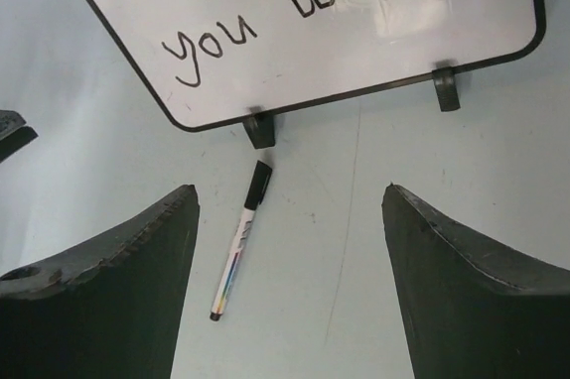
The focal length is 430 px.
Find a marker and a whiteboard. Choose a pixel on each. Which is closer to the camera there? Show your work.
Marker: at (262, 175), depth ≈ 36.7 cm
Whiteboard: at (279, 7), depth ≈ 29.2 cm
Depths: 29.2 < 36.7
Closer: whiteboard
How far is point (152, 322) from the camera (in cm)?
9.9
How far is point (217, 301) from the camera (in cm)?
37.2
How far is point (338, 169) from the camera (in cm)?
34.1
